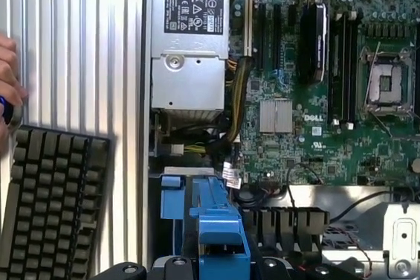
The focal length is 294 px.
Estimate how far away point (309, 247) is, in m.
0.33
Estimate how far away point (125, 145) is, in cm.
42.1
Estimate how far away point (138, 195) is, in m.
0.42
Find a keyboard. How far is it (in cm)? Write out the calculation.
Position in the image: (52, 214)
Opposite edges: (3, 225), (95, 239)
Apparent size = √((95 - 3)² + (239 - 225)²) = 93 px
Physical size ≈ 12.1 cm
Depth = focal length × physical size / apparent size = 294 × 12.1 / 93 = 38.3 cm
